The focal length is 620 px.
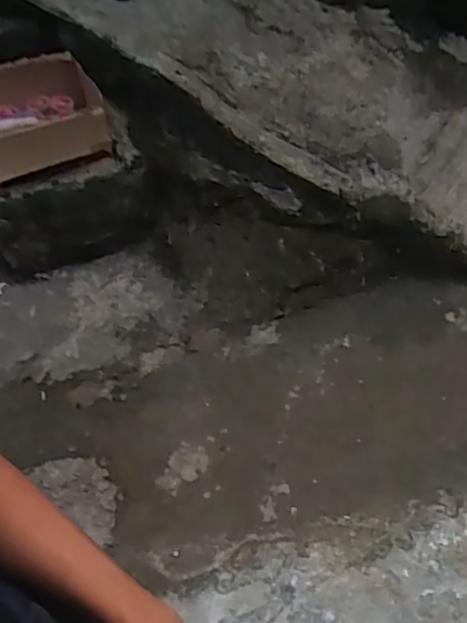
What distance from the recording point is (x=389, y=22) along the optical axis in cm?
187.0

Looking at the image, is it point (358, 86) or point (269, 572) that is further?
point (358, 86)

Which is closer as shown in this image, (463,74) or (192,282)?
(192,282)

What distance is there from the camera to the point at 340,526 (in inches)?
60.78

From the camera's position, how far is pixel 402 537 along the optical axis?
1.530 m

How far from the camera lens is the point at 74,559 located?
0.489 m

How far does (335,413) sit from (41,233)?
37.32 inches

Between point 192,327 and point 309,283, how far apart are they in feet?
1.246

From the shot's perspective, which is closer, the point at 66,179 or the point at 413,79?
the point at 66,179

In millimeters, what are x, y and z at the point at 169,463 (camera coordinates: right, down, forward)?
(-170, 405, 1639)

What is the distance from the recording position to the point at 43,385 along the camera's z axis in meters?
1.737

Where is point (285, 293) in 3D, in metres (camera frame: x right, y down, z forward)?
(0.159, -0.055, 1.884)

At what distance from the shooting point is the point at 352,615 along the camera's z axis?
140.8 cm

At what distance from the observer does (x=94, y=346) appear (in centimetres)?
177.9

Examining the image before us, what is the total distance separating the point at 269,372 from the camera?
1795 millimetres

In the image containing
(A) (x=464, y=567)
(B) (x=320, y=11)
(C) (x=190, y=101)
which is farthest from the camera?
(B) (x=320, y=11)

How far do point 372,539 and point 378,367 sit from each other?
501 millimetres

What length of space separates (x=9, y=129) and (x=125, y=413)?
0.792 meters

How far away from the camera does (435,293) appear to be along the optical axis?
1933 mm

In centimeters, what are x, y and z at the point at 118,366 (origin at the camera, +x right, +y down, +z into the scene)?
(-32.2, 15.7, 175.7)

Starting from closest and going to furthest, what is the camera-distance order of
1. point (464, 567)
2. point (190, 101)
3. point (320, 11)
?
1. point (464, 567)
2. point (190, 101)
3. point (320, 11)

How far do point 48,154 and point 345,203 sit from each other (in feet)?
2.684

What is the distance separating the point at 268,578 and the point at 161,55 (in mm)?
1346
